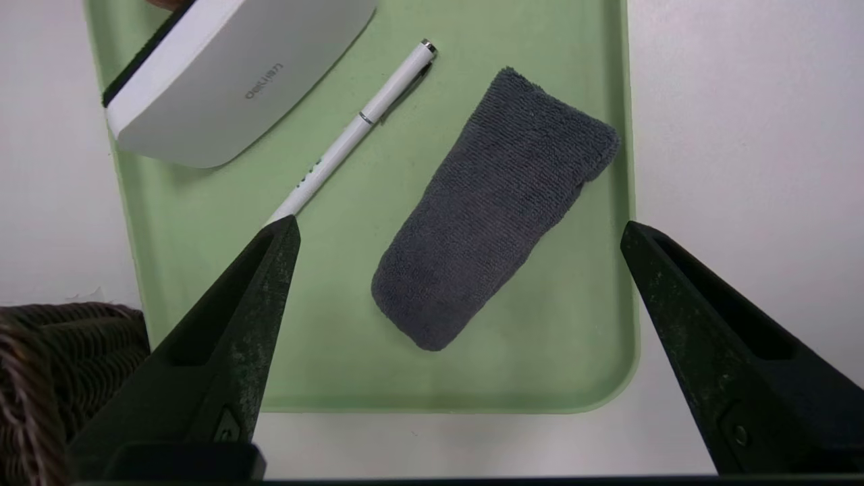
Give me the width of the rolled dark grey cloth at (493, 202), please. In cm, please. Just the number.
5.2
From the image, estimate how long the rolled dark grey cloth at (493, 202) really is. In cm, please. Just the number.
11.6
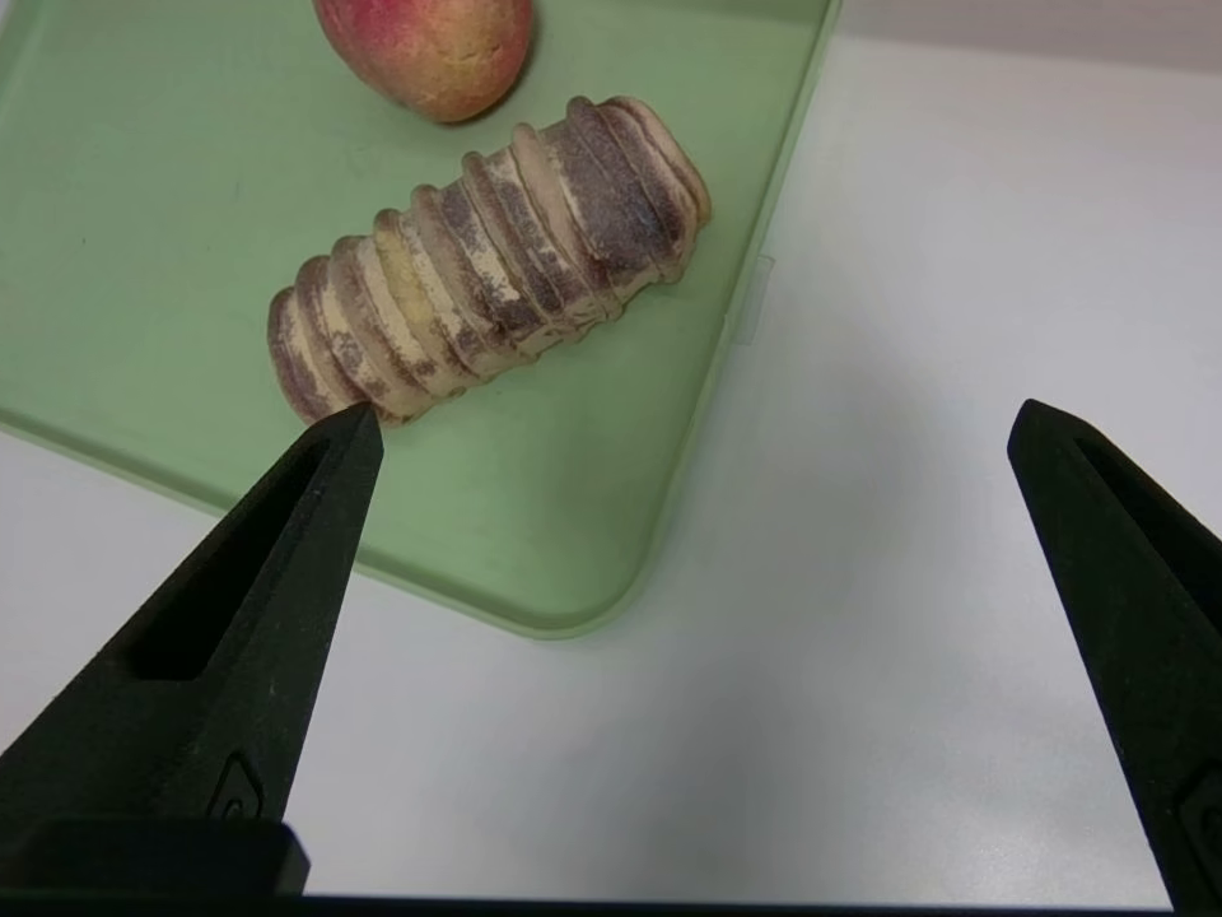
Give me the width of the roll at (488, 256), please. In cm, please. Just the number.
6.4
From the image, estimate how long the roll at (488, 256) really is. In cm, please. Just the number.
14.9
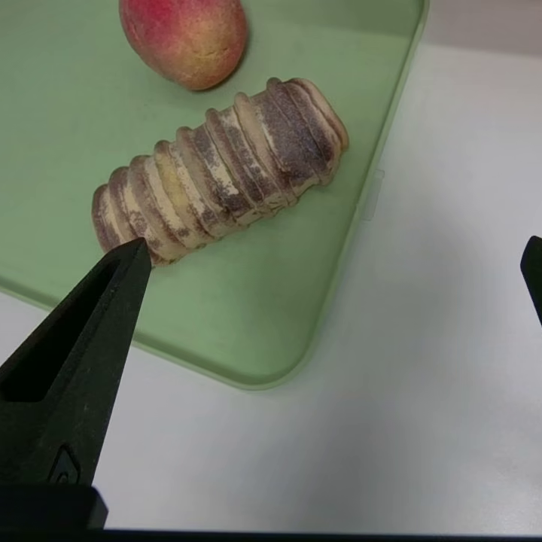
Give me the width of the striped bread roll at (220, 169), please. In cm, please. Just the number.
6.2
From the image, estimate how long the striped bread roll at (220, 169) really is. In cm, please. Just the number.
14.8
